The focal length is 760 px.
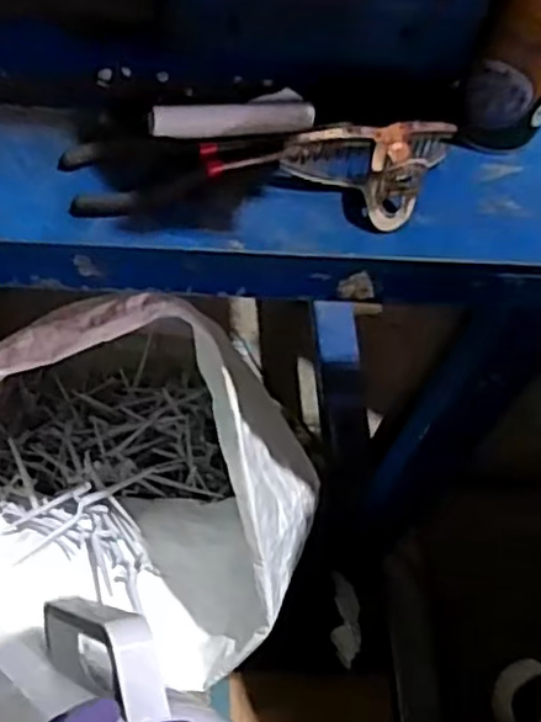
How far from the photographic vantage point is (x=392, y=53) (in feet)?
1.85

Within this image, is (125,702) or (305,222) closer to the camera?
(125,702)

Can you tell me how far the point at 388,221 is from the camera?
1.814 ft

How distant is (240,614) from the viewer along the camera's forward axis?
771 mm

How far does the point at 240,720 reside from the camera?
0.80m

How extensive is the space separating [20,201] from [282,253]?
17.8 centimetres

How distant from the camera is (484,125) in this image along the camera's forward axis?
0.60m

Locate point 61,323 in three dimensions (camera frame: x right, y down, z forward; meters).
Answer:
(-0.175, -0.029, 0.627)

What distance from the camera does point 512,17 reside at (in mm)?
559

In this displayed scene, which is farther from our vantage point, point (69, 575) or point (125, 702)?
point (69, 575)

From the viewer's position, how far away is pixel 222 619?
762 mm

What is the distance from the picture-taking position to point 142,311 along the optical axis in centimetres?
62.4

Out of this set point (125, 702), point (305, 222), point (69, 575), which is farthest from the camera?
point (69, 575)

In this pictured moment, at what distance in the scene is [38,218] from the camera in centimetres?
51.0

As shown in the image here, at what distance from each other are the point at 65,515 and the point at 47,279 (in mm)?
375

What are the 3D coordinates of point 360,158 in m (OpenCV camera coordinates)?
(0.052, -0.126, 0.557)

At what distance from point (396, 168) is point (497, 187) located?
0.10 metres

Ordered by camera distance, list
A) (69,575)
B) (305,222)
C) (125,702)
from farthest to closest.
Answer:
(69,575)
(305,222)
(125,702)

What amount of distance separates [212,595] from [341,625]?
7.41 inches

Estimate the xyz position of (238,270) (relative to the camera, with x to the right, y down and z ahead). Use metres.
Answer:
(-0.026, -0.056, 0.538)

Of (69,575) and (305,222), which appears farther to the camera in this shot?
(69,575)

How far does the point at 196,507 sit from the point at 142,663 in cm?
51.5

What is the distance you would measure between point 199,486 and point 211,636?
20.9 cm
